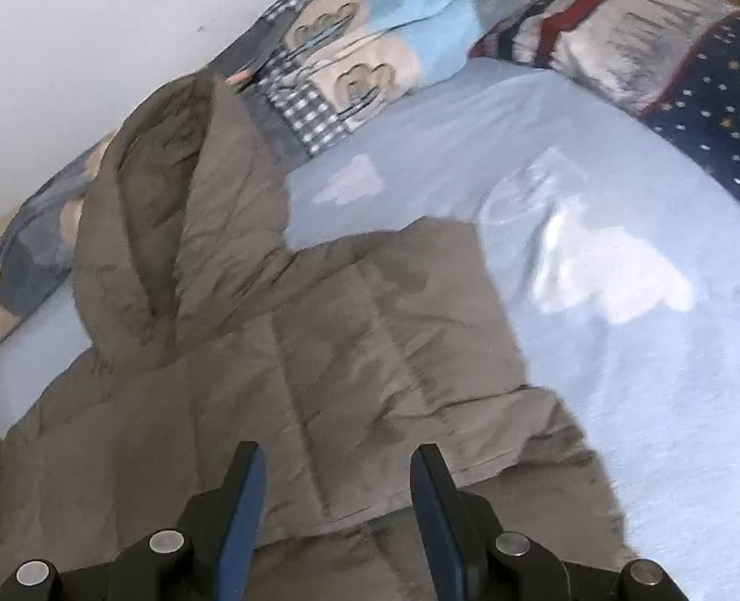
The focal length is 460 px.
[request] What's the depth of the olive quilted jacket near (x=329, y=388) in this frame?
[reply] ~26.5 cm.
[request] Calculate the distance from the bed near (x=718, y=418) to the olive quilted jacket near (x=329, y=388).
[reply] ~23.9 cm.
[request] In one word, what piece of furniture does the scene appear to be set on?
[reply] Bed
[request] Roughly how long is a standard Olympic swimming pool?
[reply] 50 metres
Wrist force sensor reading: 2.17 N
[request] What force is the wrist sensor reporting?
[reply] 2.17 N
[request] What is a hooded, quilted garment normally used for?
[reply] It is worn to keep a person warm in cold weather.
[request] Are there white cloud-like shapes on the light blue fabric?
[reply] Yes, the light blue fabric has white cloud-like shapes on it.
